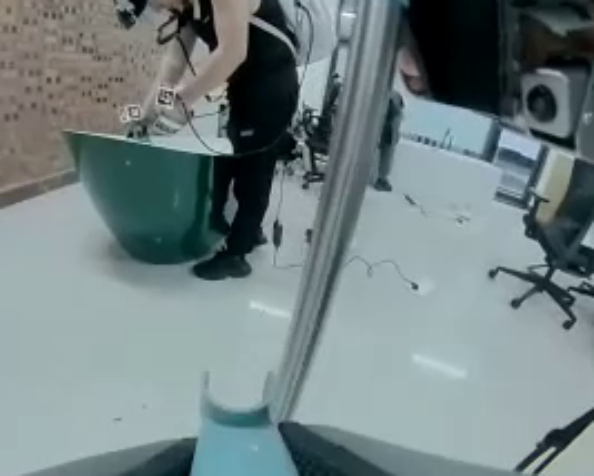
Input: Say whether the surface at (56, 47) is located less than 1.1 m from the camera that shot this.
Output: no
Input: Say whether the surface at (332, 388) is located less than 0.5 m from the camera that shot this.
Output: no
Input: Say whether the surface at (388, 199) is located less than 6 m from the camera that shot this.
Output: yes
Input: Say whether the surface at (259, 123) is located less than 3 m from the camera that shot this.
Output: yes
